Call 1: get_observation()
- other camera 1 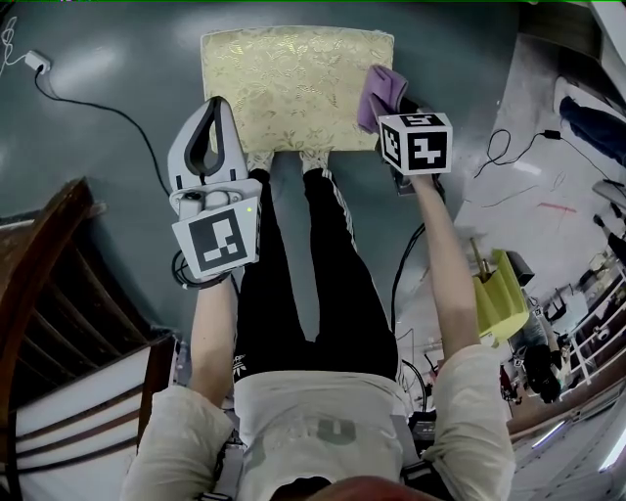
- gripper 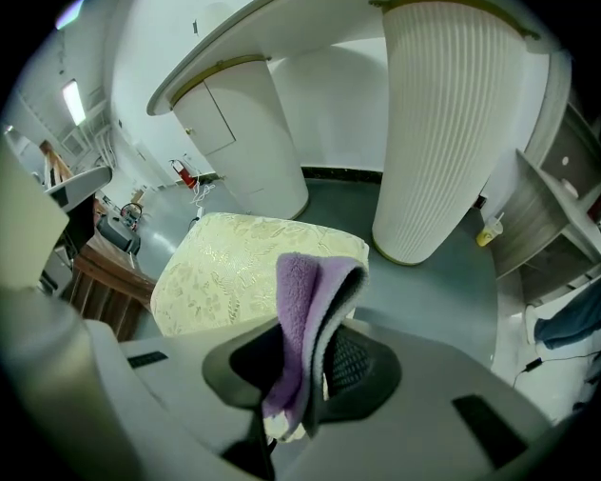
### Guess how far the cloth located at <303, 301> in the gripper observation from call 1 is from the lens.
It's 8.2 cm away.

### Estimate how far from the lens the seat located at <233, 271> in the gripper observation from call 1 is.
Depth: 16.5 cm.

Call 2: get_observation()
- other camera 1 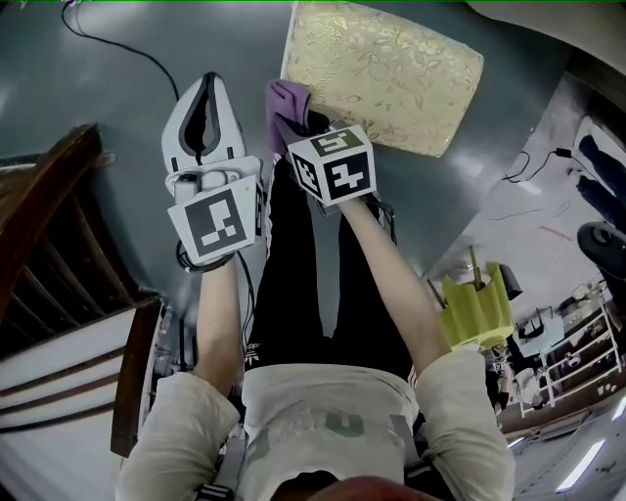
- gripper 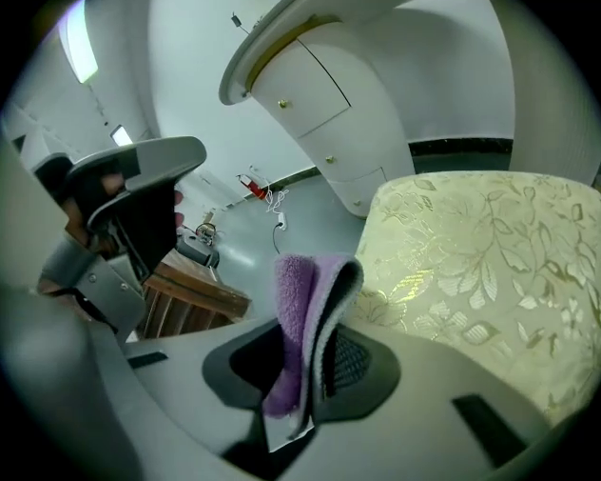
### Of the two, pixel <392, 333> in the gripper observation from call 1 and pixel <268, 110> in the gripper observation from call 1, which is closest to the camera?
Pixel <392, 333> in the gripper observation from call 1 sits closer.

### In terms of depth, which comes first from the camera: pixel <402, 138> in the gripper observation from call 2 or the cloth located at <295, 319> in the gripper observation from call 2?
That would be the cloth located at <295, 319> in the gripper observation from call 2.

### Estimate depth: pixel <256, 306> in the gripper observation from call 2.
Somewhere near 89.5 cm.

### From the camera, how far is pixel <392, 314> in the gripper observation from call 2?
About 8.7 cm from the camera.

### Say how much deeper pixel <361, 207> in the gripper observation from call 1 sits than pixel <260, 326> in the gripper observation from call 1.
Close to 64.6 cm.

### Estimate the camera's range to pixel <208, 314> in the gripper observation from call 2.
90.5 cm.

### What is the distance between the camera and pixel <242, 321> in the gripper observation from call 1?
Close to 12.8 cm.

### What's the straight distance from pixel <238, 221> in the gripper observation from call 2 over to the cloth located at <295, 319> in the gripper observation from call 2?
Roughly 240.0 cm.

